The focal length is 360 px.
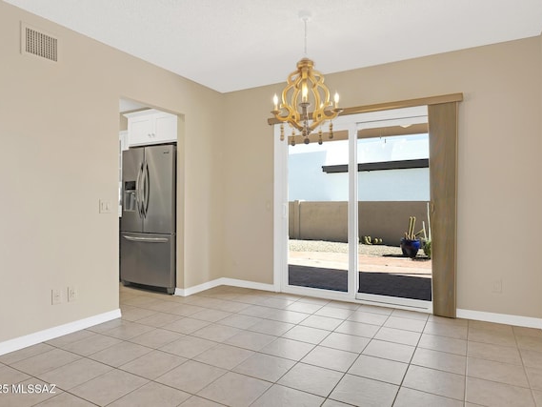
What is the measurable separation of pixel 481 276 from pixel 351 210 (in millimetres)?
1422

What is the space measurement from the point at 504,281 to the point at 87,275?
3.85m

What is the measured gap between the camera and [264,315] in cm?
359

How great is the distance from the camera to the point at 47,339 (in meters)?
2.96

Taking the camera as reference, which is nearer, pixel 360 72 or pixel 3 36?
pixel 3 36

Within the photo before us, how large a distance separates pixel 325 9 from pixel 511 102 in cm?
196

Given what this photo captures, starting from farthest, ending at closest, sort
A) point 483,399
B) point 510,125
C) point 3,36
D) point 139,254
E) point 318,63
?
point 139,254 > point 318,63 > point 510,125 > point 3,36 > point 483,399

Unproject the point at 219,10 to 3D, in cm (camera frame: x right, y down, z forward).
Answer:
(-40, -150, 278)

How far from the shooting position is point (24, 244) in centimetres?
282

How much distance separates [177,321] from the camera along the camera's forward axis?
3431mm

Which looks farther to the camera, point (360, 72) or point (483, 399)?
point (360, 72)

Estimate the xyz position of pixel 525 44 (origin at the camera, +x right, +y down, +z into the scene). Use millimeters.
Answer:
(2316, -1448, 3207)

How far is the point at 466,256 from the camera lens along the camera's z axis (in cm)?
344

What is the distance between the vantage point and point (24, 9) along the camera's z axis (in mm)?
2807

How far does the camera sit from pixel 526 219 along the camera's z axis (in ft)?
10.5

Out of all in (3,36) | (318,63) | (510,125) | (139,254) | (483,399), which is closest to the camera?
(483,399)

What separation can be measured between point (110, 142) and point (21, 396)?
7.27 ft

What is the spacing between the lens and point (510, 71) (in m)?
3.27

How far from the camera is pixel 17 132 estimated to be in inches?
110

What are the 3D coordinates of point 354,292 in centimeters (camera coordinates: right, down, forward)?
(96, 101, 407)

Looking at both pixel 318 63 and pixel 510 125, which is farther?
pixel 318 63

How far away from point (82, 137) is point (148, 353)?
1.96 meters

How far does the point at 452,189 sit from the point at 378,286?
1.52m
